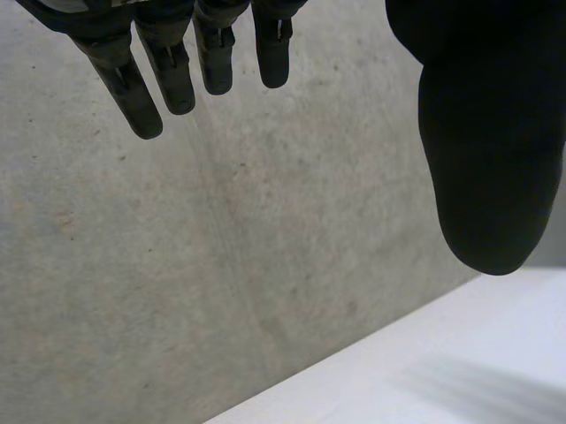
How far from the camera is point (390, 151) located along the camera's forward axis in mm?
834

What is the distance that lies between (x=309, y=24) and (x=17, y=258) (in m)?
0.74

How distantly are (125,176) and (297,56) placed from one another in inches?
17.82

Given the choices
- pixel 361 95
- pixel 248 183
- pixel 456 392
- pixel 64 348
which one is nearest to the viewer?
pixel 456 392

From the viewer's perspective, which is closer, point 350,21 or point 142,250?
point 142,250

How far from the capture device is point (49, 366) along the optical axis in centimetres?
53.5

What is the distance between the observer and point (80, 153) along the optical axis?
588 mm

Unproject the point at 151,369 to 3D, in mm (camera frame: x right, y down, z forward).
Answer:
(-225, 264, 587)

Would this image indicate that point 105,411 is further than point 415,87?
No

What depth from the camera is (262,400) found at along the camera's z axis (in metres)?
0.61

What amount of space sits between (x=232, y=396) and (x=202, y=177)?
0.41 metres

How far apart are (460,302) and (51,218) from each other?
2.661ft

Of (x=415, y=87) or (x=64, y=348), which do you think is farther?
(x=415, y=87)

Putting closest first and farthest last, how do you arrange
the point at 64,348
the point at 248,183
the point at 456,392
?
1. the point at 456,392
2. the point at 64,348
3. the point at 248,183

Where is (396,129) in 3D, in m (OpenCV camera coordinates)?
(0.277, -0.210, 0.850)

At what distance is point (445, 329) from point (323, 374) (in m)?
0.24

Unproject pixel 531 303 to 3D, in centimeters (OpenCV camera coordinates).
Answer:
(45.8, 16.4, 63.6)

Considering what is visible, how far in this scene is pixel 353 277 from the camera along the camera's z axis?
0.75 m

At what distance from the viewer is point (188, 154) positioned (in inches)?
25.82

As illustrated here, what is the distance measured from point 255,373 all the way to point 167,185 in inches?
15.25

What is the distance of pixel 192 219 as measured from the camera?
0.64 metres

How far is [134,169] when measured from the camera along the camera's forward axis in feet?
2.02

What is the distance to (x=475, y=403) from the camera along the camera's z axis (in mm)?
423
